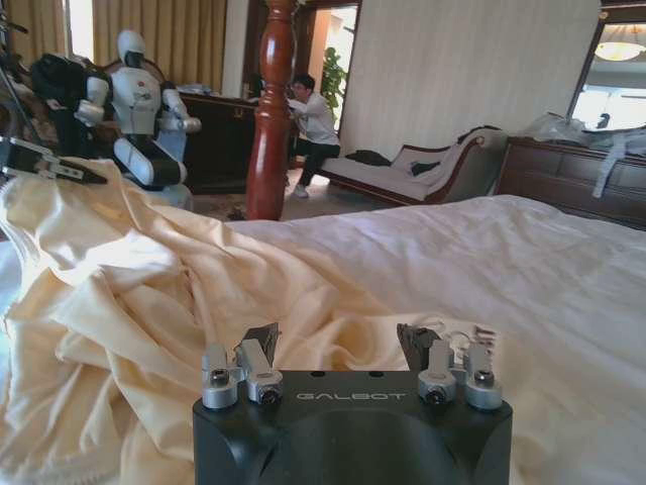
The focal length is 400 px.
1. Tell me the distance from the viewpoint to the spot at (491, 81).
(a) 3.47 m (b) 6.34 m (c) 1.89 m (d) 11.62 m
(a)
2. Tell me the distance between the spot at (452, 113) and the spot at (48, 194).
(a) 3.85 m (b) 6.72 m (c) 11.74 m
(a)
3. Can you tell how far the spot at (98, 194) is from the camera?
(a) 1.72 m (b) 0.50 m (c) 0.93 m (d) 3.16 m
(b)
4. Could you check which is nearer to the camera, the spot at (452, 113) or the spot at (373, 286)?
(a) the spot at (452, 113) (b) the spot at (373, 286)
(b)
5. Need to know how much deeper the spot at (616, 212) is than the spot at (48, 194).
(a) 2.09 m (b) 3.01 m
(a)
